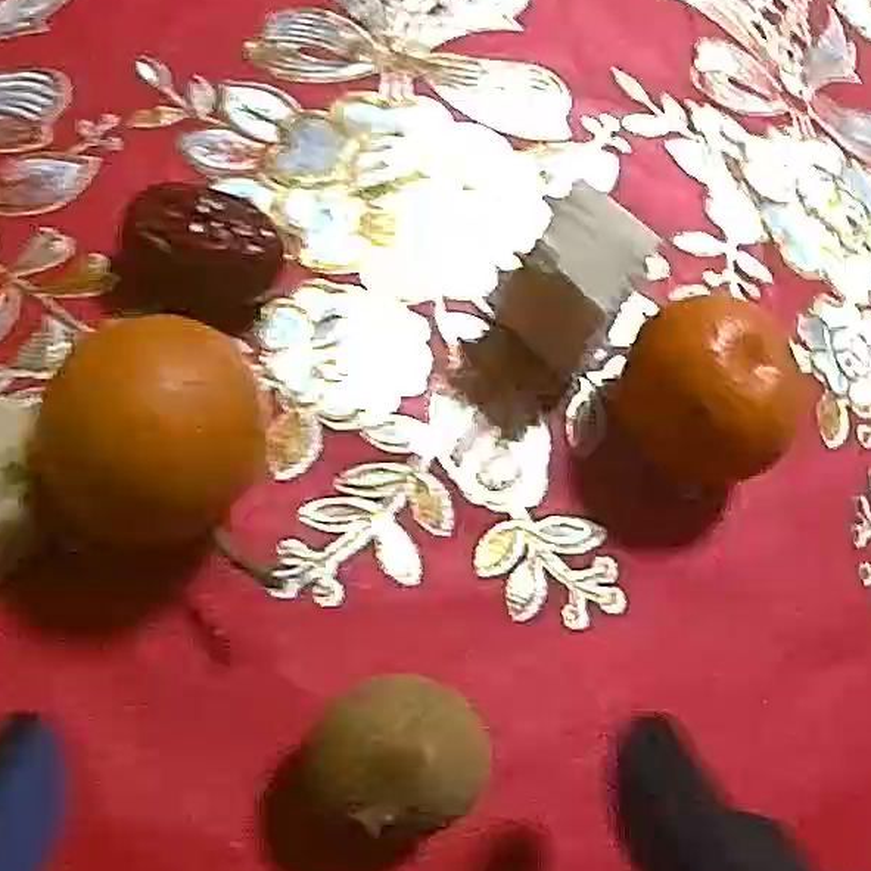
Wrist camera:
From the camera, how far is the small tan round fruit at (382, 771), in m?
0.114 m.
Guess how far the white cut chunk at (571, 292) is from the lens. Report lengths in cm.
13.8 cm.
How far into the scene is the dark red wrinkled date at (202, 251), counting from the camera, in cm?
14.3 cm.
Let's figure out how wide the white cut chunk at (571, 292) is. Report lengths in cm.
1.7 cm.
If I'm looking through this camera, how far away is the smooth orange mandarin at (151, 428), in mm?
115 mm.
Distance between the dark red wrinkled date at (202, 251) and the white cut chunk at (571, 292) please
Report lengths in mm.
60 mm.
